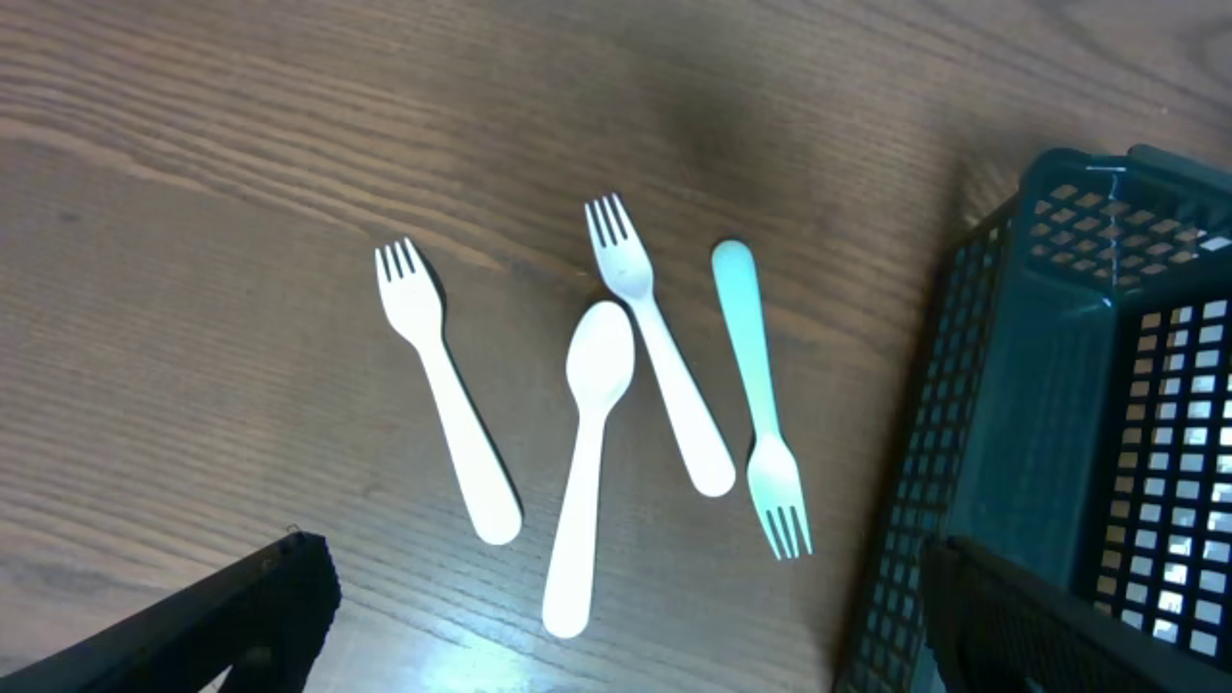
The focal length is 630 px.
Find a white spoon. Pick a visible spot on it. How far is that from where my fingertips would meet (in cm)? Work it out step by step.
Where the fingertips would meet: at (612, 568), depth ≈ 9.5 cm
White spoon: at (601, 347), depth ≈ 31.1 cm
Forward = object depth - fingertip depth = 31.1 - 9.5 = 21.6 cm
Right of the fingertips ≈ -0.8 cm
Down from the fingertips ≈ -3.4 cm
Total distance = √(forward² + right² + down²) = √(21.6² + (-0.8)² + (-3.4)²) = 21.9 cm
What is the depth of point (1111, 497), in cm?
30.8
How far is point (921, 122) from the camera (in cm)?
35.3
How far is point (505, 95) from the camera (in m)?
0.34
